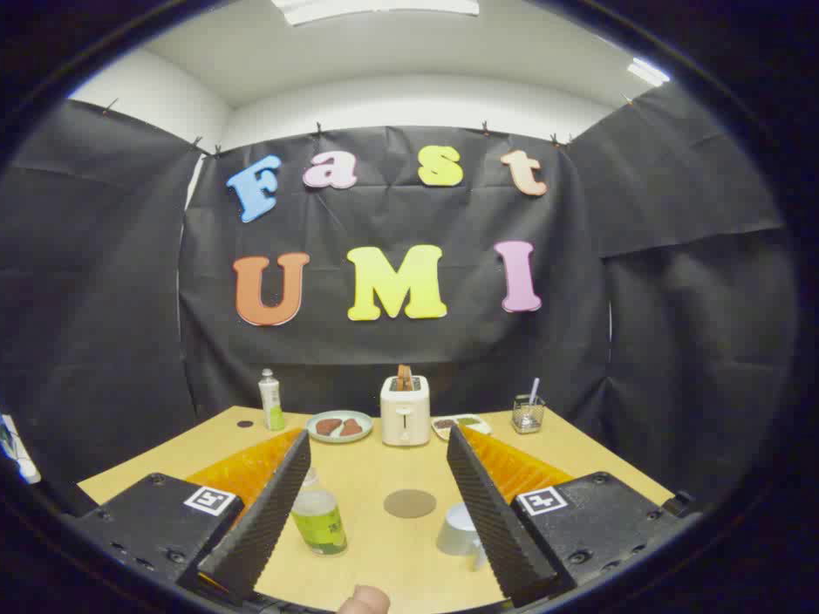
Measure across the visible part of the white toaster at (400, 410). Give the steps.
True span: about 12.5 cm
Edges: (380, 411), (429, 409)
Span in pixels = sqrt((429 - 380)^2 + (411 - 409)^2) = 49 px
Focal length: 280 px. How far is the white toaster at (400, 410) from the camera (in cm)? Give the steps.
Distance = focal length * true span / span in pixels = 280 * 12.5 / 49 = 71.4 cm
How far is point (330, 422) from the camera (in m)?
0.793
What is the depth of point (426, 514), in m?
0.370
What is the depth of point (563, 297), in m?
0.909
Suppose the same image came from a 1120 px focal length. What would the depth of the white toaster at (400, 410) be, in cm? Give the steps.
Distance = focal length * true span / span in pixels = 1120 * 12.5 / 49 = 285.7 cm
